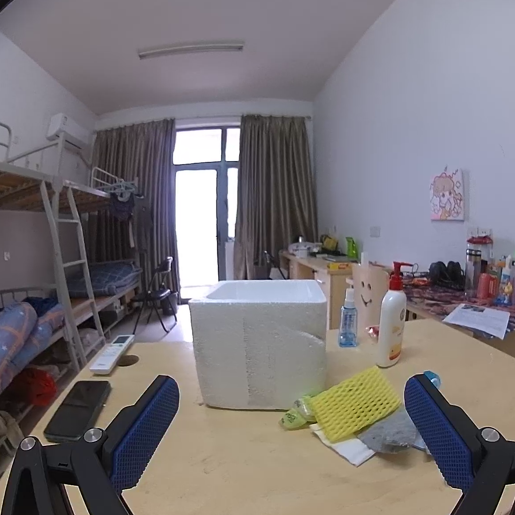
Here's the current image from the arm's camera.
Out of the white remote near column 107, row 359 and the black phone near column 83, row 403, which is closer in?
Answer:
black phone
In this picture, how far from the camera is the white foam box near column 257, row 333 in cm? Just the number.
Answer:
33.5
how wide the white foam box near column 257, row 333 is in cm? Just the number.
Answer:
17.1
Between the white foam box near column 257, row 333 and the white remote near column 107, row 359, what's the distance in cm? Just the number.
Answer:
35.7
